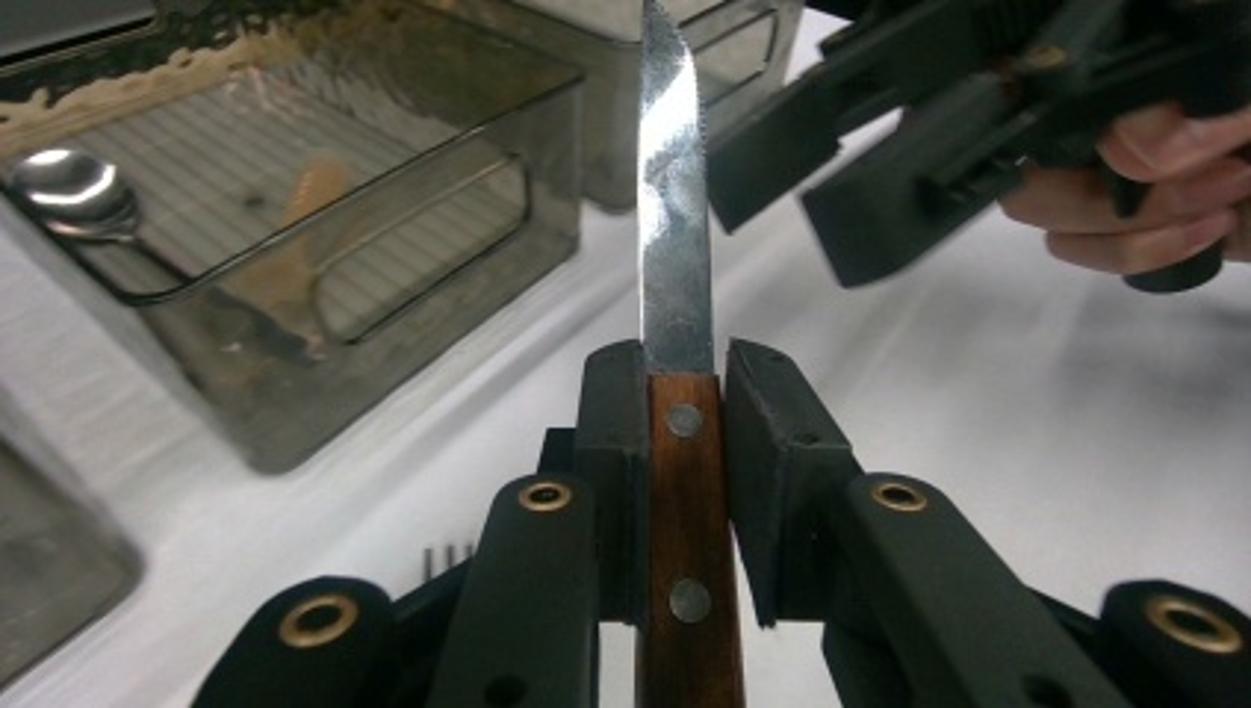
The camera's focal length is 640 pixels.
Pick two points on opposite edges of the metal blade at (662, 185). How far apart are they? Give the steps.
True span ≈ 1.2 cm
Edges: (639, 187), (704, 184)
Span in the image = √((704 − 639)² + (187 − 184)²) = 65 px
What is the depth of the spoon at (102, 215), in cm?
26.9
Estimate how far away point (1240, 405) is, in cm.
23.9
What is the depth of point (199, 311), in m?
0.145
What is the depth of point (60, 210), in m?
0.249
